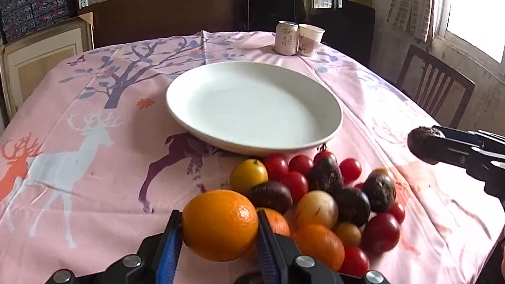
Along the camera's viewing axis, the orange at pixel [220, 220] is 100 millimeters out.
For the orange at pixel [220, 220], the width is 35 millimeters.
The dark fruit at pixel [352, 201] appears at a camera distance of 187 millimeters.
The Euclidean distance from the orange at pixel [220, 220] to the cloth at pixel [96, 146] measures 252 millimeters.
